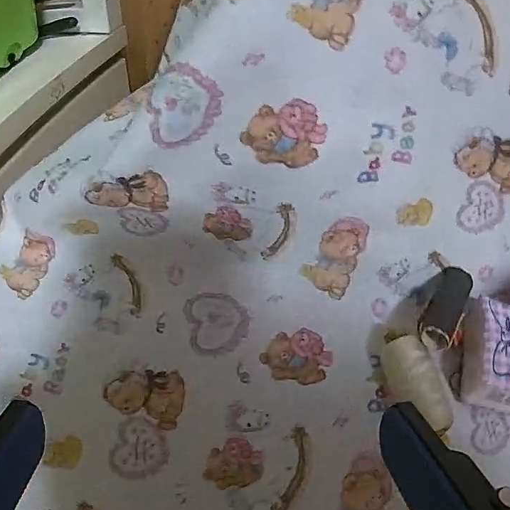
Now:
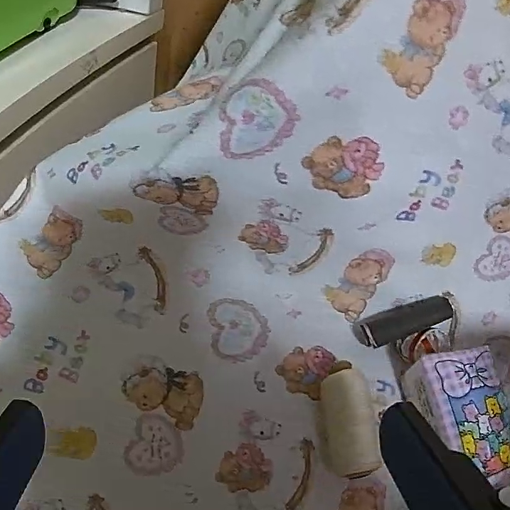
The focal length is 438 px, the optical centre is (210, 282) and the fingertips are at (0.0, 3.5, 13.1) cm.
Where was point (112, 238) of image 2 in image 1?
[83, 250]
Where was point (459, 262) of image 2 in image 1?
[439, 217]
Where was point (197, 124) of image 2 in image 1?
[130, 122]
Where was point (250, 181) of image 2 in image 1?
[194, 169]
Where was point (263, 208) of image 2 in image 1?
[216, 194]
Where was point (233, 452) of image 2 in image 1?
[220, 447]
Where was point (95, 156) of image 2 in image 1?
[51, 172]
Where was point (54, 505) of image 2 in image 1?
out of view
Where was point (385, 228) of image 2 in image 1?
[348, 194]
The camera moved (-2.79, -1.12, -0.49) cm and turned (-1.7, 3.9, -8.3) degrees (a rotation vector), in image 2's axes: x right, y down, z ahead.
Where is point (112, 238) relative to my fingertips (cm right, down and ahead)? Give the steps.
In image 1: (83, 250)
Lens distortion: small
Without the rotation = (83, 250) rotated by (1.7, -3.9, 8.3) degrees = (57, 215)
Shift in x = 57 - 112 = -55 px
Pixels from centre = 57 - 210 = -153 px
Depth = (focal length * move right - pixels from centre * move ahead) / shift = (438 * (-2.79) - (-153) * (-0.49)) / (-55) = (-1222.02 - 74.97) / (-55) = -1296.99 / (-55) = 23.6 cm
Right of the camera = (x - centre x) * depth / focal length = (112 - 210) * 23.6 / 438 = -5.3 cm
Down from the camera = (y - centre y) * depth / focal length = (238 - 282) * 23.6 / 438 = -2.4 cm
From the fingertips = (right, down, depth) - fingertips = (-5.3, -2.4, 23.6) - (0.0, 3.5, 13.1) = (-5.3, -5.9, 10.5) cm
Would closing now pinch that exact spot? no
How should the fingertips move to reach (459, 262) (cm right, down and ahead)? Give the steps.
In image 1: (439, 217)
Lens distortion: too large to triangulate
Estimated depth ~ 19.9 cm
Right of the camera ~ 12.8 cm
Down from the camera ~ -1.0 cm
From the fingertips = (right, down, depth) - fingertips = (12.8, -1.0, 19.9) - (0.0, 3.5, 13.1) = (12.8, -4.5, 6.8) cm
Would closing now pinch that exact spot? no
